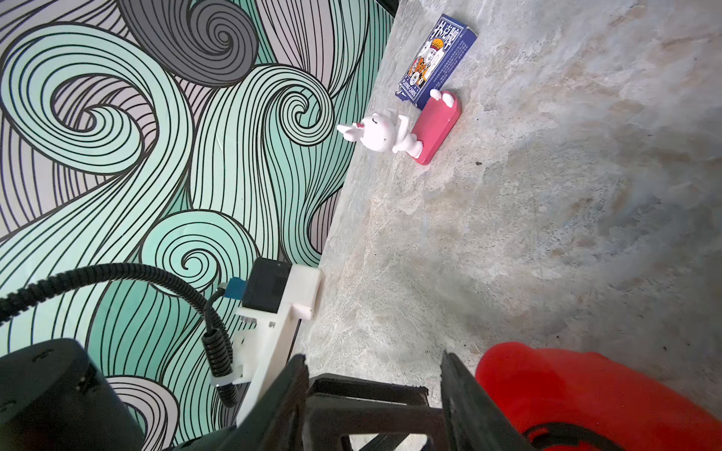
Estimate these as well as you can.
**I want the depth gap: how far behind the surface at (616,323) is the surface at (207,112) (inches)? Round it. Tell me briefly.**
Approximately 10 inches.

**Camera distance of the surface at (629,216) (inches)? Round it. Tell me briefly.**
The surface at (629,216) sits about 6 inches away.

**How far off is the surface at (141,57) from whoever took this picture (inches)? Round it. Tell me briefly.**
Maybe 13 inches.

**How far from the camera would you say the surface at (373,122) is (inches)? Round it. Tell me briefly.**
10 inches or so.

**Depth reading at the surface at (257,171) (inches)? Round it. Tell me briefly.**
I'd estimate 17 inches.

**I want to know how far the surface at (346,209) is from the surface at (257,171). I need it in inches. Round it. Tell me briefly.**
7 inches

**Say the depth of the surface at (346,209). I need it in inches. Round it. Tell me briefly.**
16 inches or so.

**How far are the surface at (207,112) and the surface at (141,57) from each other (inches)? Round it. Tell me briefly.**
About 3 inches apart.

